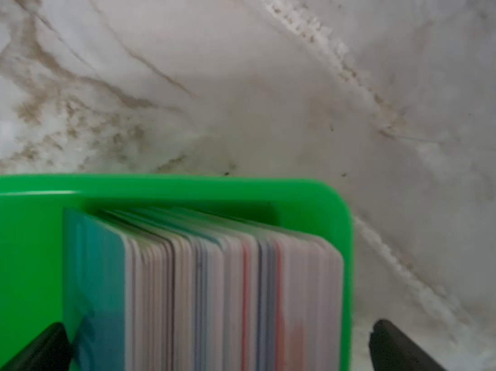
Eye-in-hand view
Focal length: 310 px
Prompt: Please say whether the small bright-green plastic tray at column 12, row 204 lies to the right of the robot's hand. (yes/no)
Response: No

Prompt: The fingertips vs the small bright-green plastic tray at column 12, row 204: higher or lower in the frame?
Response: Lower

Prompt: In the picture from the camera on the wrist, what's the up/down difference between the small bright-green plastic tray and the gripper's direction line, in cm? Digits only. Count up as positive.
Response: 4.6

